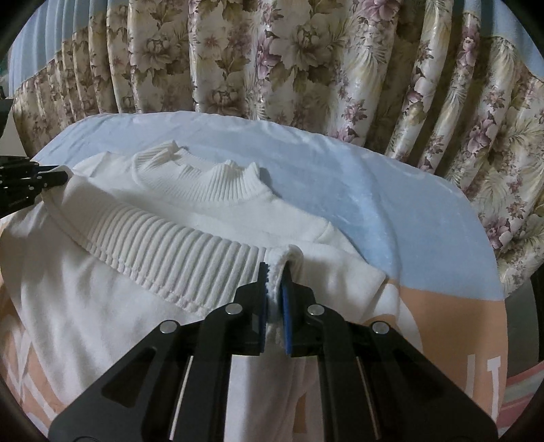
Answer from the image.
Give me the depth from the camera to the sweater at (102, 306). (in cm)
About 11 cm.

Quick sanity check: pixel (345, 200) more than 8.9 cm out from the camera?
Yes.

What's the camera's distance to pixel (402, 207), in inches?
About 8 in.

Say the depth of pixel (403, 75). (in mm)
About 323 mm.

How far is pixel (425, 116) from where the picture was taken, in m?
About 0.33 m.

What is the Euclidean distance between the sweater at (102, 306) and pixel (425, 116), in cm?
About 58 cm.

